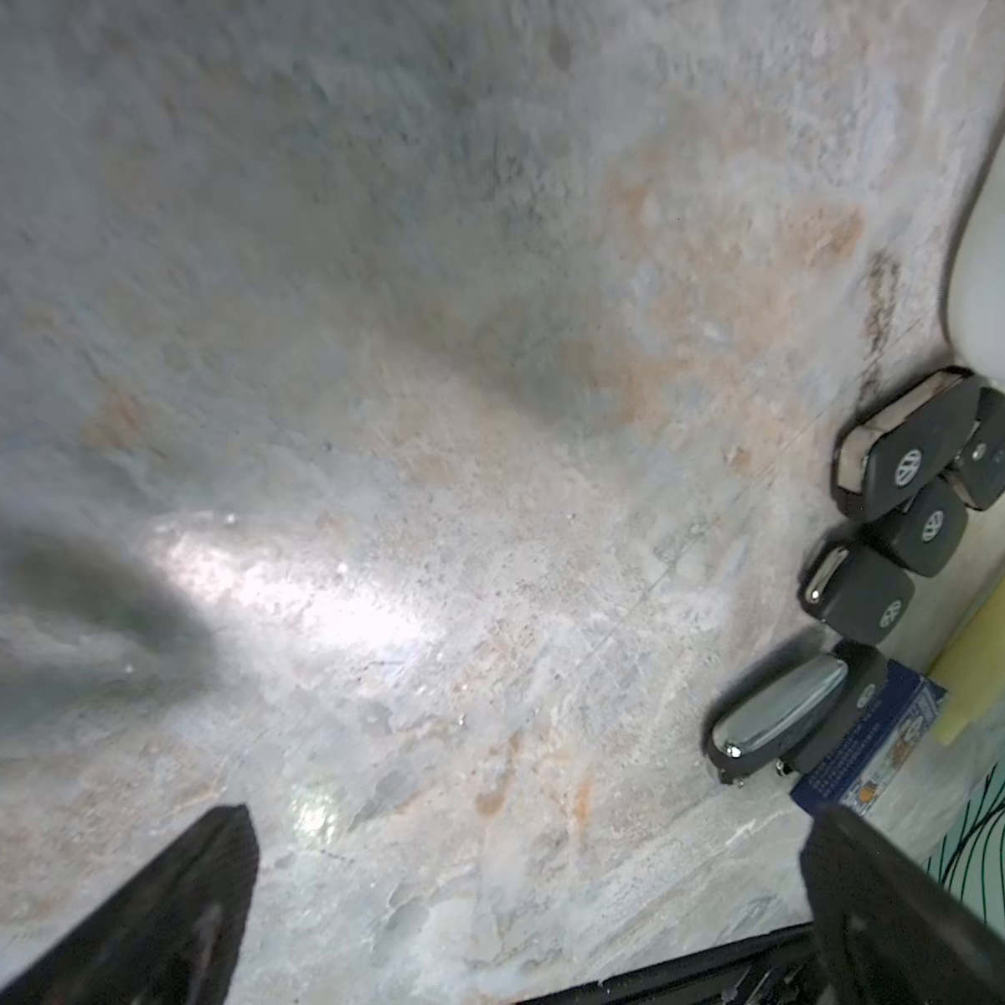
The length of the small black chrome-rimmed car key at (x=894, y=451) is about 64 millimeters.
